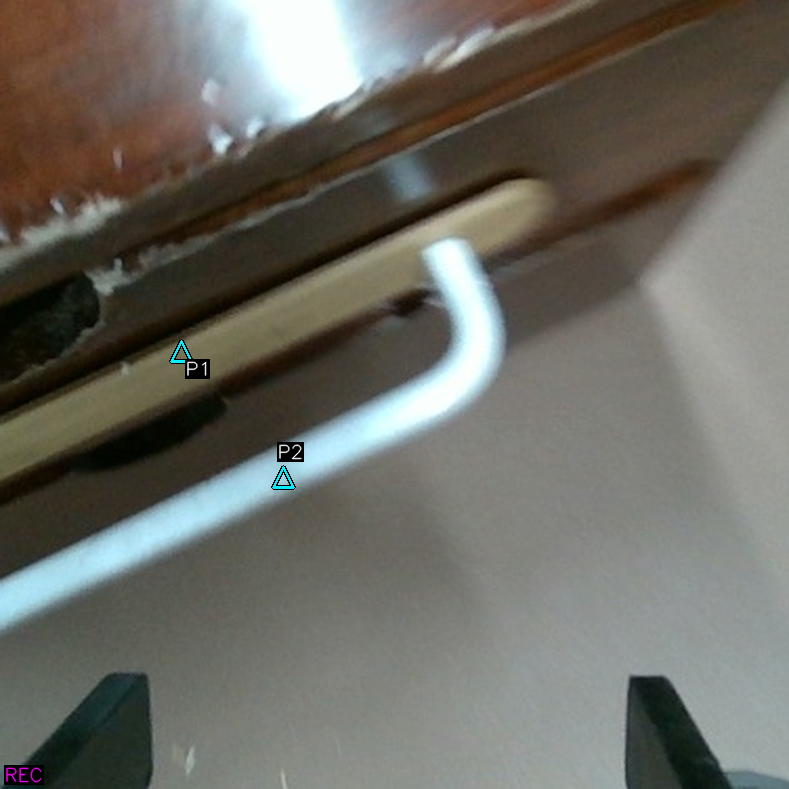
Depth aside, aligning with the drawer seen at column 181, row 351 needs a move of 3.8 cm to the left and 7.4 cm up.
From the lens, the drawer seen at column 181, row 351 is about 15.3 cm away.
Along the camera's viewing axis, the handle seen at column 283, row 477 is 15.3 cm out.
